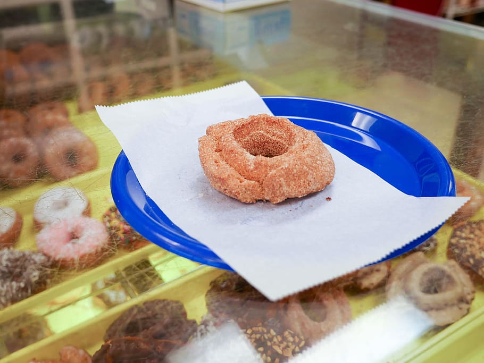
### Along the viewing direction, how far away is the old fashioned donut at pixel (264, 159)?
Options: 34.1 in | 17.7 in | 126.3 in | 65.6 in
17.7 in

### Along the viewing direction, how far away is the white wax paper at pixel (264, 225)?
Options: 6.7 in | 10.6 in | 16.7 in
16.7 in

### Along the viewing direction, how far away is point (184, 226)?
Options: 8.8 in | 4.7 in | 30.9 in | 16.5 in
16.5 in

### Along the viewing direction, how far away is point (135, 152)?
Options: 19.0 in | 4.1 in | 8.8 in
19.0 in

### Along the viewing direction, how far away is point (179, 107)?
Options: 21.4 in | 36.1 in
21.4 in

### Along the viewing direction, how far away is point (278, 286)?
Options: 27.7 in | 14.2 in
14.2 in

